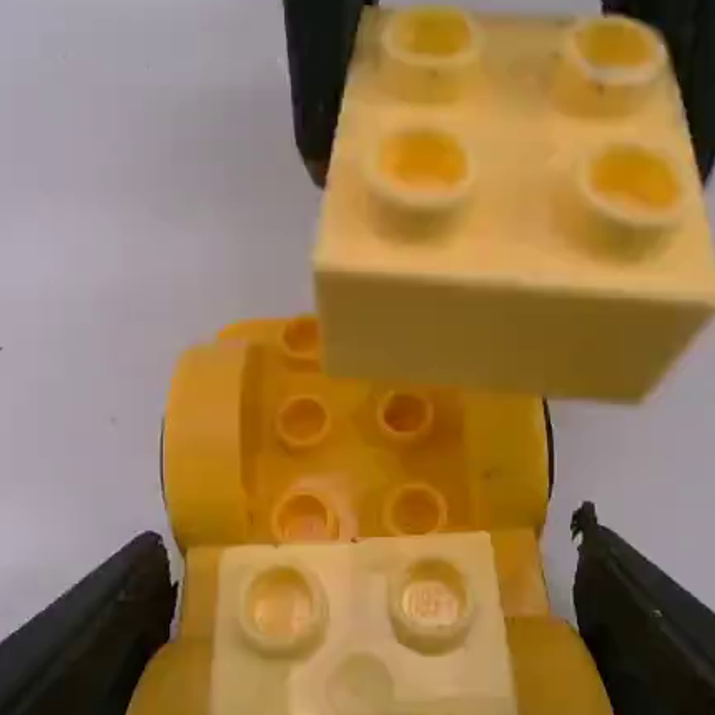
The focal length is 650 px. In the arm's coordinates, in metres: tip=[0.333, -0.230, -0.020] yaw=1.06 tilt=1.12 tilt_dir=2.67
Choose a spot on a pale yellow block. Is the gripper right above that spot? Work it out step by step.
Pale yellow block: at (363, 639)
Going straight down, the gripper lands at: (375, 566)
Gap right in the image ~ 0.000 m
Gap up in the image ~ -0.015 m
Image right, in the arm's axes = (cos(yaw), sin(yaw)) = (cos(1.06), sin(1.06)) = (0.489, 0.872)
Image up, in the arm's axes = (-sin(yaw), cos(yaw)) = (-0.872, 0.489)
Move = gap right * image right + gap up * image up = 0.000 * (0.489, 0.872) + (-0.015) * (-0.872, 0.489) = (0.013, -0.007) m
Target = tip + move = (0.333, -0.230) + (0.013, -0.007) = (0.346, -0.237) m
Distance to move = sqrt(0.013**2 + (-0.007)**2) = 0.015 m
Lined up (within 0.02 m)? 0.015 < 0.02, so yes
